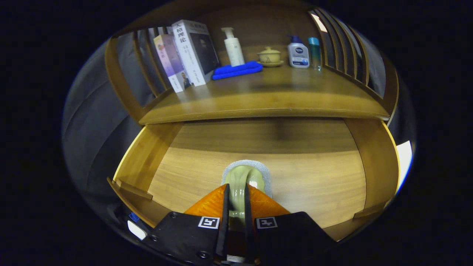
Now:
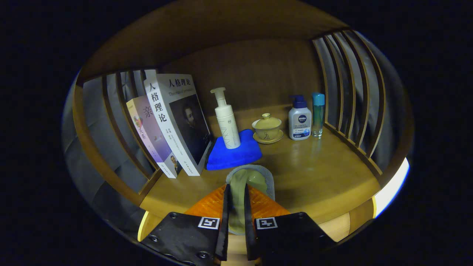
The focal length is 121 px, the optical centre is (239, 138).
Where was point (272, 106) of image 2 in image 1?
[274, 45]
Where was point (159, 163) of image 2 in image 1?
[170, 77]
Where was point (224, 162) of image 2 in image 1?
[229, 72]
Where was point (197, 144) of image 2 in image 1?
[207, 64]
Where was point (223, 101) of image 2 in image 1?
[231, 35]
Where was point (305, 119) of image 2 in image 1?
[302, 51]
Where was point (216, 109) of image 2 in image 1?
[225, 40]
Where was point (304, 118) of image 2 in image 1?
[301, 50]
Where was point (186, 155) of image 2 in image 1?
[197, 64]
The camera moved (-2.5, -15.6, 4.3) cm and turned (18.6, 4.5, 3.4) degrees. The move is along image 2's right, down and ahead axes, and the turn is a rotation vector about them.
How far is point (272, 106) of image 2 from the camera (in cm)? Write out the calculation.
Same point in image 1: (274, 45)
Lens distortion: too large to triangulate
Depth by eye ≈ 35.4 cm
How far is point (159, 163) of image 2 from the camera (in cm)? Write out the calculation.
Same point in image 1: (170, 77)
Lens distortion: too large to triangulate
Depth by eye ≈ 23.5 cm
